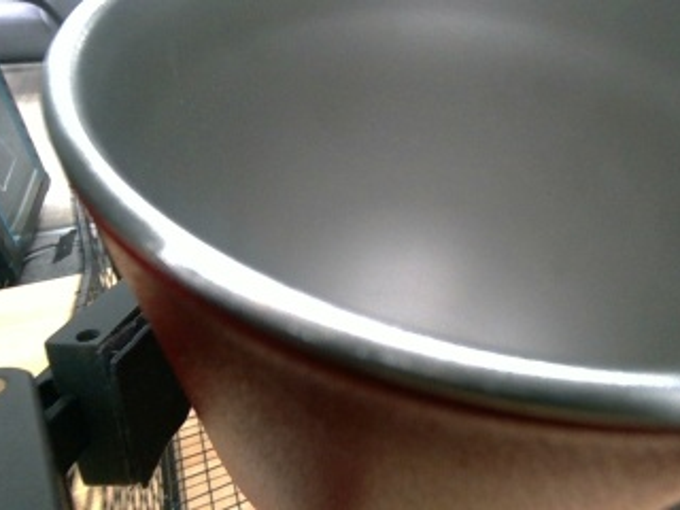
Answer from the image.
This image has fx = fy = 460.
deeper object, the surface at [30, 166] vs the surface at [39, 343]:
the surface at [30, 166]
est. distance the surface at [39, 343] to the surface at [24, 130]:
1.6m
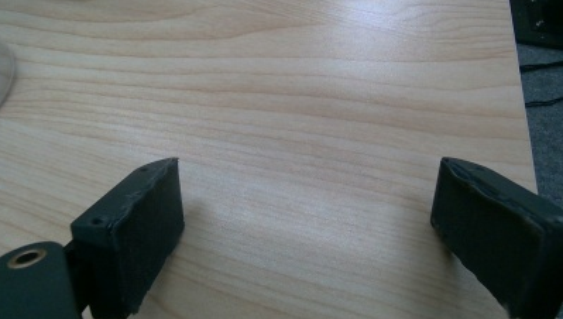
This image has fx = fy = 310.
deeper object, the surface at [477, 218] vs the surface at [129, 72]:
the surface at [129, 72]
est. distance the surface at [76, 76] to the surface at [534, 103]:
1.2m
